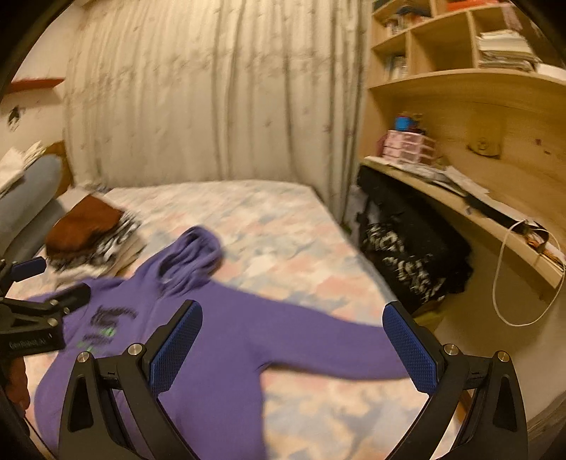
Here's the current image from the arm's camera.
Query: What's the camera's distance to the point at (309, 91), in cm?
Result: The point at (309, 91) sits about 119.3 cm away.
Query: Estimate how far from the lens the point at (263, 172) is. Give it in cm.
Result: 150.7 cm, roughly.
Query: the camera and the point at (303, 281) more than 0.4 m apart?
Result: yes
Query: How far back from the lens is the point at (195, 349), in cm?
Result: It's 32.9 cm away.
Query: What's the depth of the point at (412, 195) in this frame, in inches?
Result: The point at (412, 195) sits about 38.1 in away.
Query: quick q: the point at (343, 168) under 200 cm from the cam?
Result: yes
